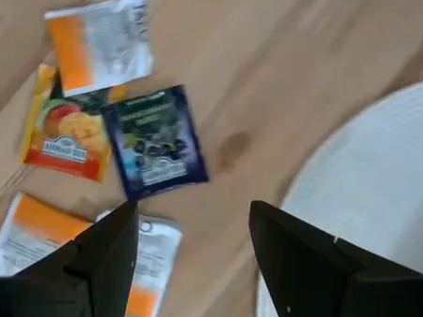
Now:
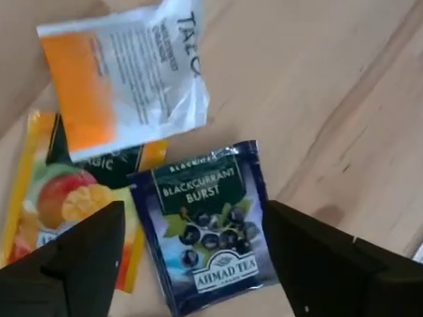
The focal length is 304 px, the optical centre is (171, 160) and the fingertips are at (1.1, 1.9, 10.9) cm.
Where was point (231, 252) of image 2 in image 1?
[166, 158]
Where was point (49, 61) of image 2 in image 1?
[52, 34]
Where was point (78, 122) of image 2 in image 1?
[69, 73]
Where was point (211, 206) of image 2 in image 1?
[154, 127]
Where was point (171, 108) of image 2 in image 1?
[128, 63]
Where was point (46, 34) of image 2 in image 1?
[50, 17]
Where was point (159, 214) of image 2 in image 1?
[120, 133]
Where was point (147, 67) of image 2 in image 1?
[113, 37]
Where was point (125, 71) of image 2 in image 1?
[99, 40]
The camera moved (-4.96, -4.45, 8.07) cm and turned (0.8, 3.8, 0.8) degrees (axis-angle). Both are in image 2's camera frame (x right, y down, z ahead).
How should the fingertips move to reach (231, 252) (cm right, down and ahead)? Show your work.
Same point in image 1: (166, 158)
Lens distortion: small
With the camera's turn undone = (166, 158) rotated by (-0.8, -3.8, -0.8) degrees = (146, 162)
Shift in y = 162 - 252 = -90 px
Pixels from centre = 162 - 160 = 2 px
Depth = (focal length * move down - pixels from centre * move ahead) / shift = (304 * (-4.45) - 2 * 8.07) / (-90) = (-1352.8 - 16.14) / (-90) = -1368.94 / (-90) = 15.2 cm
Right of the camera = (x - centre x) * depth / focal length = (231 - 171) * 15.2 / 304 = 3.0 cm
Down from the camera = (y - centre y) * depth / focal length = (252 - 160) * 15.2 / 304 = 4.6 cm
From the fingertips = (right, down, depth) - fingertips = (3.0, 4.6, 15.2) - (1.1, 1.9, 10.9) = (1.9, 2.7, 4.3) cm
Between the fingers? no
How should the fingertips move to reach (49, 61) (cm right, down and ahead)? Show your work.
Same point in image 1: (52, 34)
Lens distortion: small
With the camera's turn undone = (52, 34) rotated by (-0.8, -3.8, -0.8) degrees = (27, 37)
Shift in y = 37 - 61 = -24 px
Pixels from centre = 37 - 160 = -123 px
Depth = (focal length * move down - pixels from centre * move ahead) / shift = (304 * (-4.45) - (-123) * 8.07) / (-24) = (-1352.8 - (-992.61)) / (-24) = -360.19 / (-24) = 15.0 cm
Right of the camera = (x - centre x) * depth / focal length = (49 - 171) * 15.0 / 304 = -6.0 cm
Down from the camera = (y - centre y) * depth / focal length = (61 - 160) * 15.0 / 304 = -4.9 cm
From the fingertips = (right, down, depth) - fingertips = (-6.0, -4.9, 15.0) - (1.1, 1.9, 10.9) = (-7.1, -6.8, 4.1) cm
Between the fingers? no
